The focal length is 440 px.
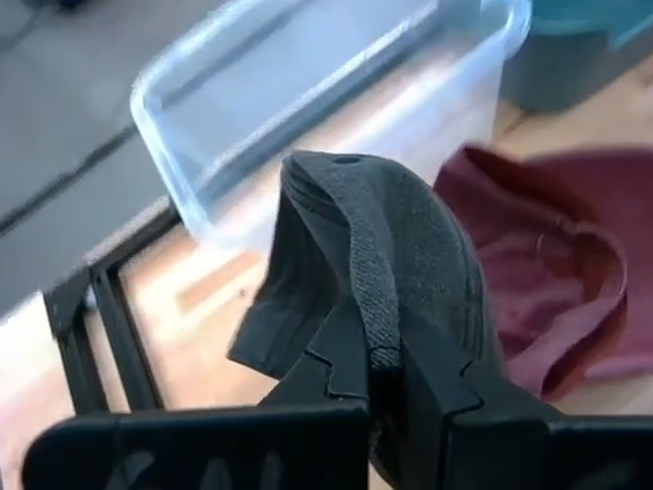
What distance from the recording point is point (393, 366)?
0.08 metres

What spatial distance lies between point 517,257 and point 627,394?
121mm

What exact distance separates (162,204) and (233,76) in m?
0.18

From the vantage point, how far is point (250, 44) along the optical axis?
36.8 centimetres

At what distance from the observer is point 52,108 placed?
2.09 m

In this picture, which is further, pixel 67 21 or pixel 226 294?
pixel 67 21

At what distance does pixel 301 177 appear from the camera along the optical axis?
0.426 ft

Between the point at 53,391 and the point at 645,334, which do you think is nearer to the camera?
the point at 645,334

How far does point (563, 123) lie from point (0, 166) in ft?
7.83

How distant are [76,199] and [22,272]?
0.34 metres

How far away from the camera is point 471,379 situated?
6.7cm

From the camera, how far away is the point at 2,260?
5.962 ft

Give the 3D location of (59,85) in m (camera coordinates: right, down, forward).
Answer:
(-1.263, -0.757, 2.141)

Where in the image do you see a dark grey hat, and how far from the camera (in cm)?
(373, 252), 10.1 cm

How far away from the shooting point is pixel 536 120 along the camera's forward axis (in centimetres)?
39.1

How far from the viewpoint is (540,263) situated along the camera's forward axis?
336 mm

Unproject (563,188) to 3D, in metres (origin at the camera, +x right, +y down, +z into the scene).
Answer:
(0.176, -0.042, 0.317)

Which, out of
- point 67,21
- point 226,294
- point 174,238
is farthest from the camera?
point 67,21
